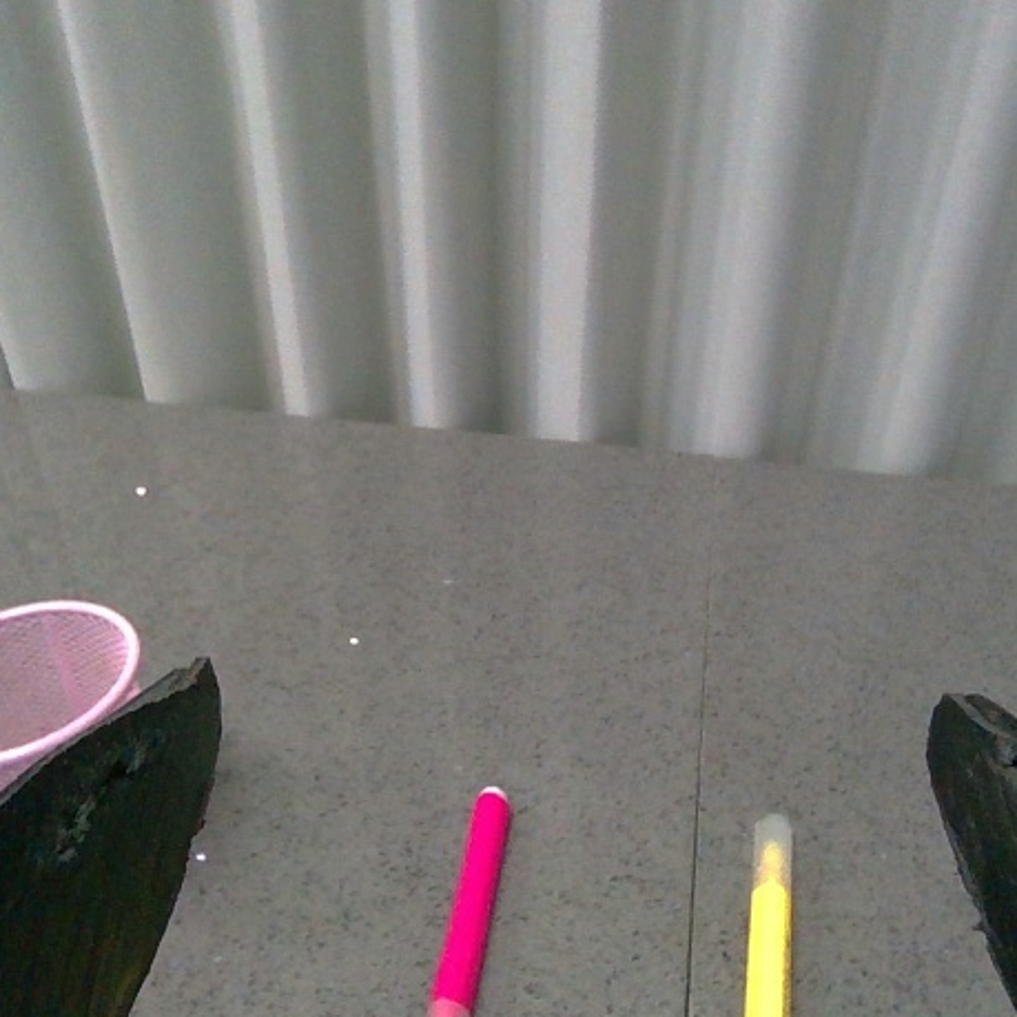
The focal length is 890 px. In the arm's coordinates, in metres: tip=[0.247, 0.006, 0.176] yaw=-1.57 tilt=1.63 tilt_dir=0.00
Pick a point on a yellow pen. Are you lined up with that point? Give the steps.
Yellow pen: at (769, 944)
Where the gripper would land if lowered vertically: below the image
Offset right in the image ≈ 0.081 m
Offset up in the image ≈ 0.136 m
Image right, in the arm's axes = (cos(yaw), sin(yaw)) = (cos(-1.57), sin(-1.57)) = (0.001, -1.000)
Image up, in the arm's axes = (-sin(yaw), cos(yaw)) = (1.000, 0.001)
Move = offset right × image right + offset up × image up = 0.081 × (0.001, -1.000) + 0.136 × (1.000, 0.001) = (0.136, -0.081) m
New position = tip + move = (0.247, 0.006) + (0.136, -0.081) = (0.383, -0.075) m
Distance to move = √(0.136² + (-0.081)²) = 0.158 m
Lined up (within 0.02 m)? 0.158 ≥ 0.02, so no
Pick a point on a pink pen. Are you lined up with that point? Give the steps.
Pink pen: at (473, 902)
Where the gripper would land if lowered vertically: below the image
Offset right in the image ≈ -0.028 m
Offset up in the image ≈ 0.157 m
Image right, in the arm's axes = (cos(yaw), sin(yaw)) = (cos(-1.57), sin(-1.57)) = (0.001, -1.000)
Image up, in the arm's axes = (-sin(yaw), cos(yaw)) = (1.000, 0.001)
Move = offset right × image right + offset up × image up = -0.028 × (0.001, -1.000) + 0.157 × (1.000, 0.001) = (0.157, 0.028) m
New position = tip + move = (0.247, 0.006) + (0.157, 0.028) = (0.404, 0.034) m
Distance to move = √(0.157² + 0.028²) = 0.159 m
Lined up (within 0.02 m)? 0.159 ≥ 0.02, so no
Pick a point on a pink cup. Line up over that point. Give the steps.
Pink cup: at (9, 683)
Where the gripper would land if lowered vertically: below the image
Offset right in the image ≈ -0.218 m
Offset up in the image ≈ 0.212 m
Image right, in the arm's axes = (cos(yaw), sin(yaw)) = (cos(-1.57), sin(-1.57)) = (0.001, -1.000)
Image up, in the arm's axes = (-sin(yaw), cos(yaw)) = (1.000, 0.001)
Move = offset right × image right + offset up × image up = -0.218 × (0.001, -1.000) + 0.212 × (1.000, 0.001) = (0.212, 0.218) m
New position = tip + move = (0.247, 0.006) + (0.212, 0.218) = (0.459, 0.224) m
Distance to move = √(0.212² + 0.218²) = 0.304 m
Lined up to begin with (within 0.02 m)? 0.304 ≥ 0.02, so no
